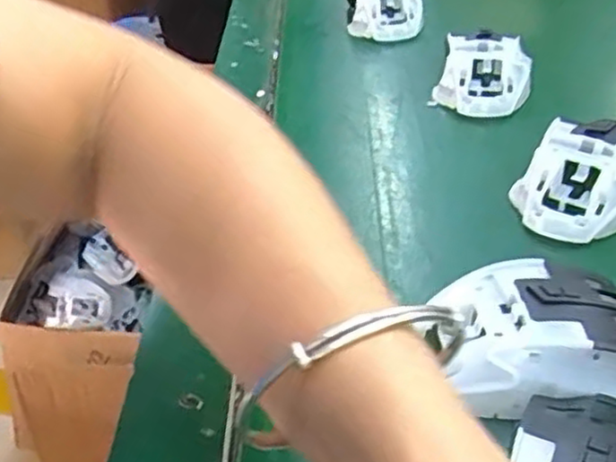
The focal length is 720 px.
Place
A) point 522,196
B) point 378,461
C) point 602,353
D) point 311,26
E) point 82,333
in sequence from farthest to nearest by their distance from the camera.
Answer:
point 82,333
point 311,26
point 522,196
point 602,353
point 378,461

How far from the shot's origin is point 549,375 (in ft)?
0.983

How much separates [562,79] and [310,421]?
0.559 m

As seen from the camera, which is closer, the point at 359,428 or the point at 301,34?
the point at 359,428

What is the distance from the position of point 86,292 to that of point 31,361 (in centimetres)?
10.2

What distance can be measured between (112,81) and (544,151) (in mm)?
271

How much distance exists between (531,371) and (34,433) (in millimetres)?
744

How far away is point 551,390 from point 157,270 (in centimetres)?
16.9

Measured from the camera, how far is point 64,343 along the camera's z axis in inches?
33.53

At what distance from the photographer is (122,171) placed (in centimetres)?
24.4

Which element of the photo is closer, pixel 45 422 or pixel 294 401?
pixel 294 401

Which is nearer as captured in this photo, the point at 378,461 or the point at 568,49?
the point at 378,461

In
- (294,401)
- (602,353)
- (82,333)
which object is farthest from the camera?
(82,333)

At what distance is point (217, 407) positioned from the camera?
0.318 metres

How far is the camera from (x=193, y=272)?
0.761 feet

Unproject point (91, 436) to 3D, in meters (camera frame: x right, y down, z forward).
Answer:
(-0.265, 0.251, 0.862)

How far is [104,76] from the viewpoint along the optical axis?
0.832 feet

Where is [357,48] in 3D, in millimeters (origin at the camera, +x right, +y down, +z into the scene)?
(44, -163, 646)

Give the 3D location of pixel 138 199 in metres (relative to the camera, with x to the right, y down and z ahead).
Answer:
(-0.057, -0.011, 0.241)

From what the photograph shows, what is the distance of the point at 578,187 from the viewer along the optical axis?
1.352ft

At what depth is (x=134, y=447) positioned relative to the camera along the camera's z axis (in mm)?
304

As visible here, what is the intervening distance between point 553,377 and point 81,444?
71.3cm

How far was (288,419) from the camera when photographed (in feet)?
0.670
